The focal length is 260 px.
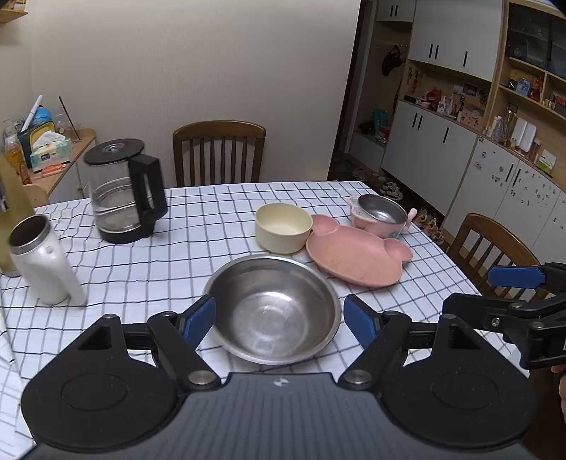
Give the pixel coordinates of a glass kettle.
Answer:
[124, 191]

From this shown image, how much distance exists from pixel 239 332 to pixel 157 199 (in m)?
0.26

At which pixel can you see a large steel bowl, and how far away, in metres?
(272, 311), 0.400 metres

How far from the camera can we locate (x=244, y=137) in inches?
48.54

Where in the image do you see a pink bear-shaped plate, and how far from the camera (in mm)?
(357, 253), 532 mm

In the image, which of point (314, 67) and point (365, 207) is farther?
point (314, 67)

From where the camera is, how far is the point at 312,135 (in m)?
1.39

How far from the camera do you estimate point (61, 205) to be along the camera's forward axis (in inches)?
20.82

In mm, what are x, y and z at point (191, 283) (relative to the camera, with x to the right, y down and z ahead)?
(-148, 81, 419)

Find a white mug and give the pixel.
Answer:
(42, 262)

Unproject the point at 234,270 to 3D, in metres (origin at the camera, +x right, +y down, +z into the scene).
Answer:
(-0.071, 0.053, 0.397)

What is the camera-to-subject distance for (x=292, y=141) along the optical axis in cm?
136.8

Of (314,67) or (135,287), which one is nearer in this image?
(135,287)

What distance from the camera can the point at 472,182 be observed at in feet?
5.52

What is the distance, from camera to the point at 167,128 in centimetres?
109.2

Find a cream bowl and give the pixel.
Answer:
(283, 226)

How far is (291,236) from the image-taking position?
0.47 meters

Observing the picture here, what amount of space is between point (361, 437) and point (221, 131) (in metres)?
1.28

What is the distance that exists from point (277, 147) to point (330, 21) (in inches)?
29.92

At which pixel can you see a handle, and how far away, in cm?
(410, 217), 57.5 cm

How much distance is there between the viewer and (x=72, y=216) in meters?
0.50

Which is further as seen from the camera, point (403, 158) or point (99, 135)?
point (403, 158)

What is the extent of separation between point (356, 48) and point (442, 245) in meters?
2.43
